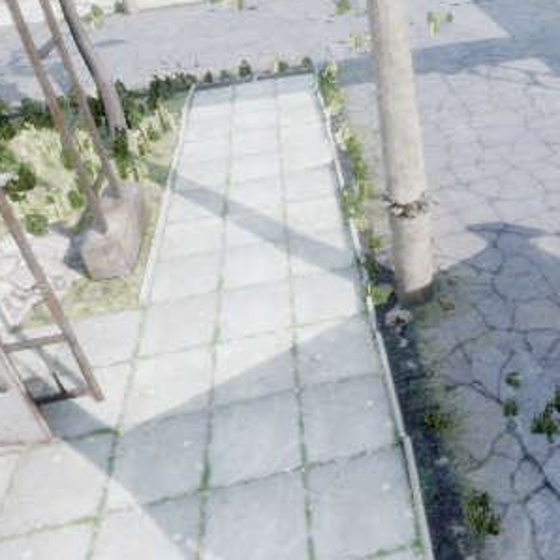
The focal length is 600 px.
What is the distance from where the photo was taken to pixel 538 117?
11.2 m

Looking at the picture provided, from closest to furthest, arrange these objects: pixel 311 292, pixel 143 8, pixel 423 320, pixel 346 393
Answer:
pixel 346 393
pixel 423 320
pixel 311 292
pixel 143 8

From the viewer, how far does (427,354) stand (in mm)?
7336

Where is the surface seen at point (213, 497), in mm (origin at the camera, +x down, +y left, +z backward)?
(2067, 572, -6651)

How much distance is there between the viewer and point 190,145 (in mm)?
12784

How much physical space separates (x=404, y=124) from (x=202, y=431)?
406 centimetres

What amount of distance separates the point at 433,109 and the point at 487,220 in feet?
13.8

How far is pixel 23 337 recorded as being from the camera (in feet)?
29.9

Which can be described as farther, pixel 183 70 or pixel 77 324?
pixel 183 70

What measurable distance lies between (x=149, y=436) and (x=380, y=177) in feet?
18.5

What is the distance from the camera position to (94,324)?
9.03 m

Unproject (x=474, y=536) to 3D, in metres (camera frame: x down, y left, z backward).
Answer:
(2.21, -1.74, -5.51)

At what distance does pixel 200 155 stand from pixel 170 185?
1339 millimetres

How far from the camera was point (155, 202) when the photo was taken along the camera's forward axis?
443 inches

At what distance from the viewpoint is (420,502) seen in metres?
5.90

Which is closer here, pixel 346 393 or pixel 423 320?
pixel 346 393

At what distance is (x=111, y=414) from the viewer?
305 inches

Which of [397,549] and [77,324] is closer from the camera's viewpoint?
[397,549]

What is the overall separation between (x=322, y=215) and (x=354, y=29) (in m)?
9.77

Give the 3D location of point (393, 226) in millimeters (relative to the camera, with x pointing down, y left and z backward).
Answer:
(-667, -1412, -7278)

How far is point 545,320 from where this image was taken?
7.29 meters

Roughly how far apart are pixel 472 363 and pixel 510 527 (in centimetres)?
181

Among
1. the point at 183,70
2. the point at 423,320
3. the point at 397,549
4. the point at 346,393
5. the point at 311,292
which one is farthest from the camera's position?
the point at 183,70
